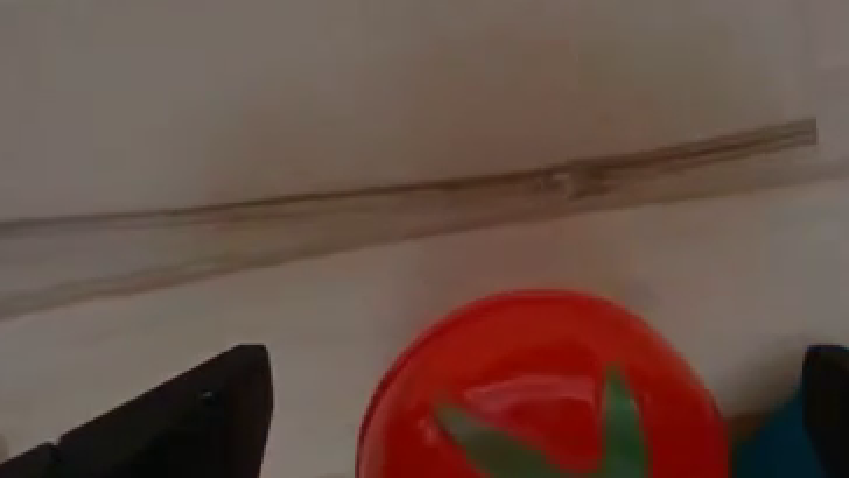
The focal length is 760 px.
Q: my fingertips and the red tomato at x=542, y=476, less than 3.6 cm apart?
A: yes
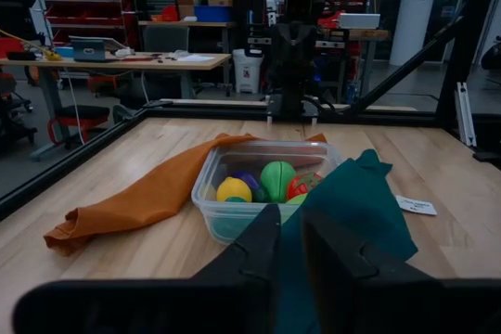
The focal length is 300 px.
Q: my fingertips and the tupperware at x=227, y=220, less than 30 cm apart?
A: yes
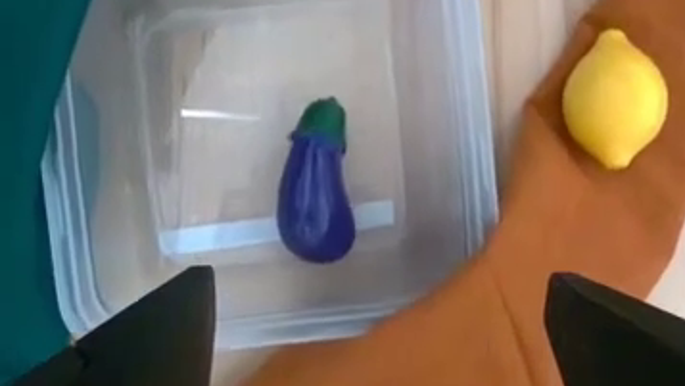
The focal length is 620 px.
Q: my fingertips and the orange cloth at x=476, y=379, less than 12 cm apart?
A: no
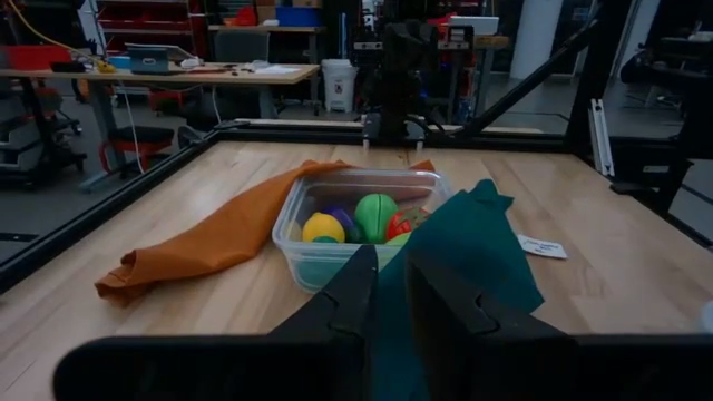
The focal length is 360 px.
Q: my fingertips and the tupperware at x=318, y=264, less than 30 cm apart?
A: yes
